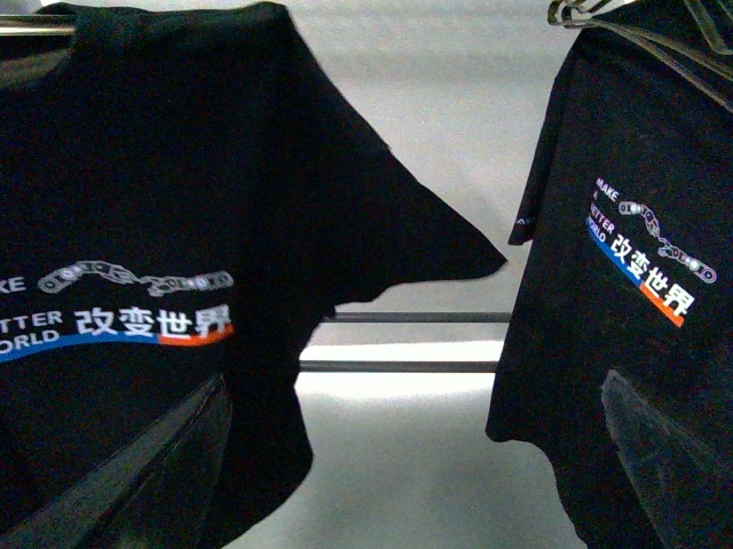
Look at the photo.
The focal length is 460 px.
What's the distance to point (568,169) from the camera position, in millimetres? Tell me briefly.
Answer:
From where the picture was taken, point (568,169) is about 632 mm away.
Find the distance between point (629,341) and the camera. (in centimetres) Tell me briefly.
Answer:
In this image, the depth of point (629,341) is roughly 57.6 cm.
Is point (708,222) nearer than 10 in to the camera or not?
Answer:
No.
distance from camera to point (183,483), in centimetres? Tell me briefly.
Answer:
The z-distance from the camera to point (183,483) is 8.0 cm.
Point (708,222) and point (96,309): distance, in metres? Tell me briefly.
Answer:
As the crow flies, point (708,222) to point (96,309) is 0.561 m.
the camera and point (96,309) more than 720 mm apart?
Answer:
No.
